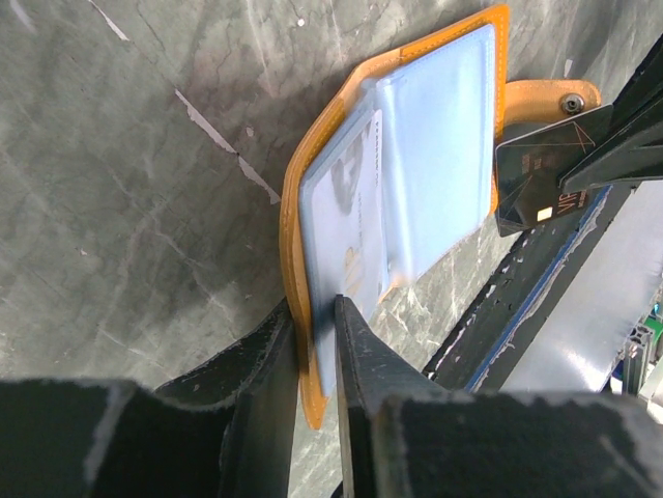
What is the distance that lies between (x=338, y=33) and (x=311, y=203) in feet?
0.20

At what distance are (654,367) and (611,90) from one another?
76.6 centimetres

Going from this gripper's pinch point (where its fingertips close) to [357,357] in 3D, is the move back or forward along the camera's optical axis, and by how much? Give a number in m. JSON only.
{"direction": "back", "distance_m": 0.059}

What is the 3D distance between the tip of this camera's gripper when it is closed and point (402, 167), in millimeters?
62

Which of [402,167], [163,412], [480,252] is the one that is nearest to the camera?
[163,412]

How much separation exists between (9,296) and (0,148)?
3.8 cm

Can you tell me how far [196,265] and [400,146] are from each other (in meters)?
0.08

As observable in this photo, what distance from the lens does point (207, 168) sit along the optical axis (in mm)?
135

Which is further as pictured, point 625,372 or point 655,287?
point 625,372

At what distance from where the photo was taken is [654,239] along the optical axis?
1.774 ft

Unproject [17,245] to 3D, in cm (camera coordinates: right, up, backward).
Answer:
(-7.8, 0.1, -11.0)

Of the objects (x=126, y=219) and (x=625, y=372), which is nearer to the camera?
(x=126, y=219)

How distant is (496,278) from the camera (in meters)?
0.29

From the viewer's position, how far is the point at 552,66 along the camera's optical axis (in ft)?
0.78

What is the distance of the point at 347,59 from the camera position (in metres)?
0.15

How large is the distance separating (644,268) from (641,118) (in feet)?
1.51

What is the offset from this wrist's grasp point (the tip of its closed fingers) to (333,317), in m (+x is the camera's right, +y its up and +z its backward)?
(0.005, -0.005, -0.002)

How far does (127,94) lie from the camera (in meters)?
0.11

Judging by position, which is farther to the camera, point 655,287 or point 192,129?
point 655,287

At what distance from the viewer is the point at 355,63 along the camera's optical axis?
15.5 centimetres

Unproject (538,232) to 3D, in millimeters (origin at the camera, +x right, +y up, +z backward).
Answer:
(144, 11, -309)

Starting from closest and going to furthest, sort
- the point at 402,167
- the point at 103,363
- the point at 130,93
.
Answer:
the point at 130,93
the point at 103,363
the point at 402,167

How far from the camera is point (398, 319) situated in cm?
23.5

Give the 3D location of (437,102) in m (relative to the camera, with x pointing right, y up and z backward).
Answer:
(0.041, 0.056, -0.170)

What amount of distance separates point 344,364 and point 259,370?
1.7 cm

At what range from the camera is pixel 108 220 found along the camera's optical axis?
122 millimetres

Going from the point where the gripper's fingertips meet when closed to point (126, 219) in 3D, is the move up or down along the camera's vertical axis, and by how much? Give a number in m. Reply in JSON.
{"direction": "up", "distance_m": 0.027}
